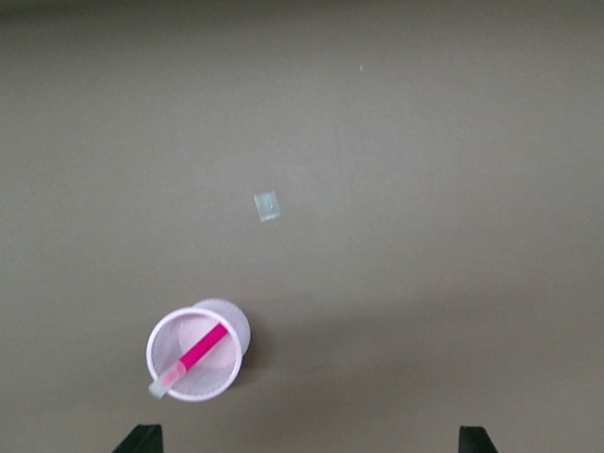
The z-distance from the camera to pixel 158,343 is 50.5 cm.
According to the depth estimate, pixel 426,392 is 57.0 cm from the camera.
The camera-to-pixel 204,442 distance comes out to 57.7 cm.
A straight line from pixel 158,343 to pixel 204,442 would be 15.4 cm long.
